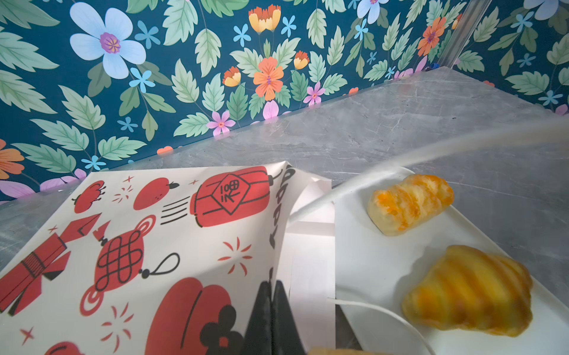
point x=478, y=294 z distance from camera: 19.5 centimetres.
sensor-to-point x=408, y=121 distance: 44.0 centimetres.
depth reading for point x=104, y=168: 39.8 centimetres.
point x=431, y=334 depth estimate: 21.4 centimetres.
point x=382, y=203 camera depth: 26.4 centimetres.
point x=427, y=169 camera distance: 35.6 centimetres.
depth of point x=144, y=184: 19.4 centimetres.
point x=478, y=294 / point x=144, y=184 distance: 34.3 centimetres.
